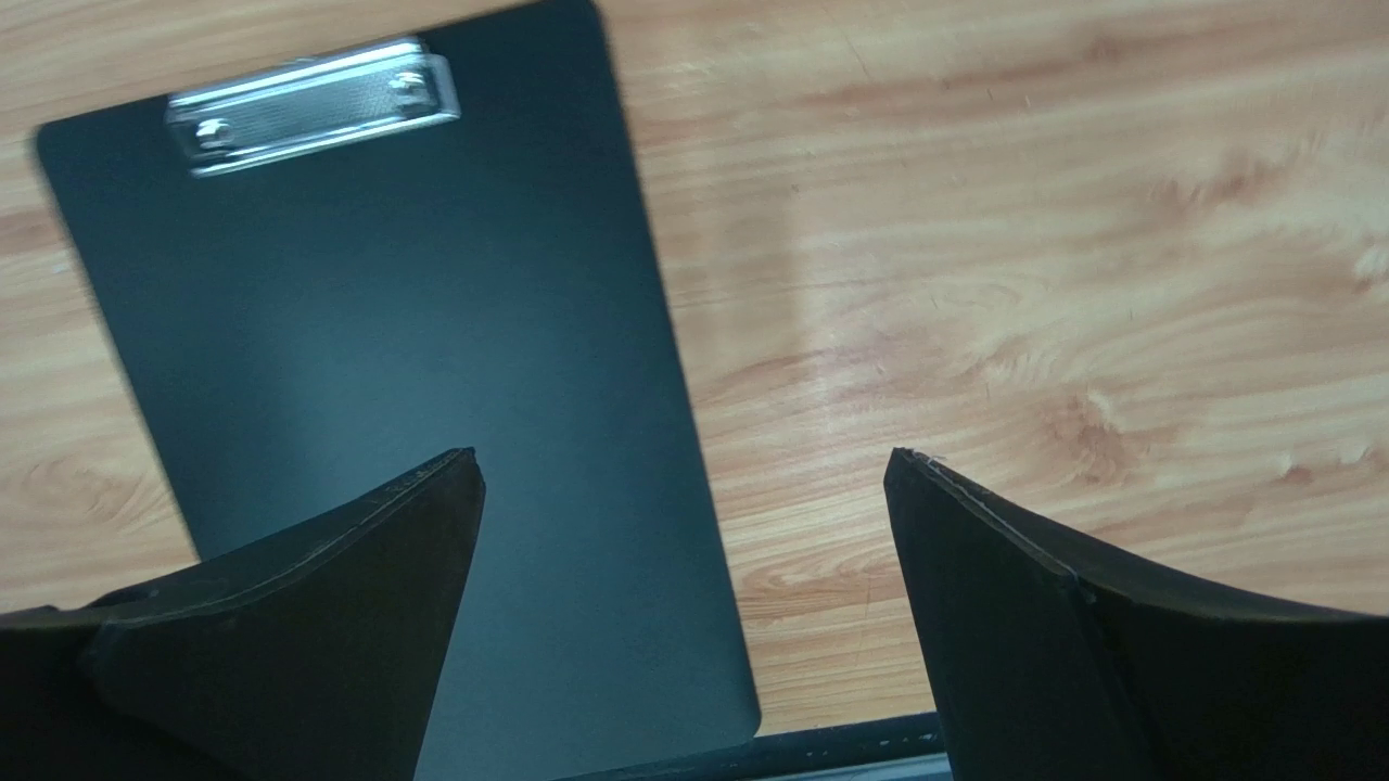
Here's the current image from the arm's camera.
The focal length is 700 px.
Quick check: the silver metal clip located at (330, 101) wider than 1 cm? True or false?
True.
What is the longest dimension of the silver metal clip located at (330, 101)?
0.108 m.
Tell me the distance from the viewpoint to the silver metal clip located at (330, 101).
0.256 m.
